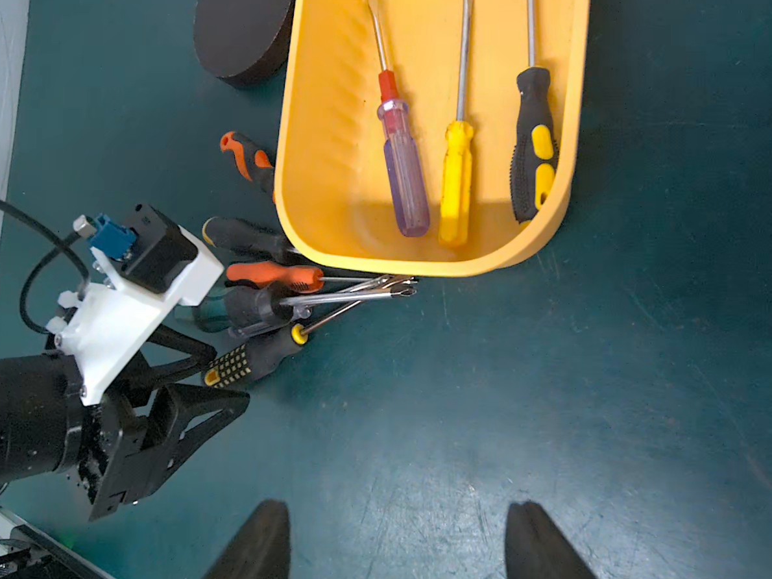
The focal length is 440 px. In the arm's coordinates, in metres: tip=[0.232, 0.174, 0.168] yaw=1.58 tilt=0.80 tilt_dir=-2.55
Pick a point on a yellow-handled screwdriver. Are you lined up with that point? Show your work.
Yellow-handled screwdriver: at (458, 161)
Spot straight below the gripper: (532, 436)
Error right in the image ≈ -0.029 m
Error up in the image ≈ 0.144 m
Image right, in the arm's axes = (cos(yaw), sin(yaw)) = (cos(1.58), sin(1.58)) = (-0.009, 1.000)
Image up, in the arm's axes = (-sin(yaw), cos(yaw)) = (-1.000, -0.009)
Move = error right × image right + error up × image up = -0.029 × (-0.009, 1.000) + 0.144 × (-1.000, -0.009) = (-0.144, -0.030) m
New position = tip + move = (0.232, 0.174) + (-0.144, -0.030) = (0.088, 0.144) m
Distance to move = √((-0.144)² + (-0.030)²) = 0.147 m
Lined up (within 0.02 m)? 0.147 ≥ 0.02, so no
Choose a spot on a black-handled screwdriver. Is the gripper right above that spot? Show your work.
Black-handled screwdriver: at (532, 174)
Spot straight below the gripper: (532, 436)
Error right in the image ≈ 0.012 m
Error up in the image ≈ 0.126 m
Image right, in the arm's axes = (cos(yaw), sin(yaw)) = (cos(1.58), sin(1.58)) = (-0.009, 1.000)
Image up, in the arm's axes = (-sin(yaw), cos(yaw)) = (-1.000, -0.009)
Move = error right × image right + error up × image up = 0.012 × (-0.009, 1.000) + 0.126 × (-1.000, -0.009) = (-0.126, 0.011) m
New position = tip + move = (0.232, 0.174) + (-0.126, 0.011) = (0.106, 0.185) m
Distance to move = √((-0.126)² + 0.011²) = 0.126 m
Lined up (within 0.02 m)? 0.126 ≥ 0.02, so no
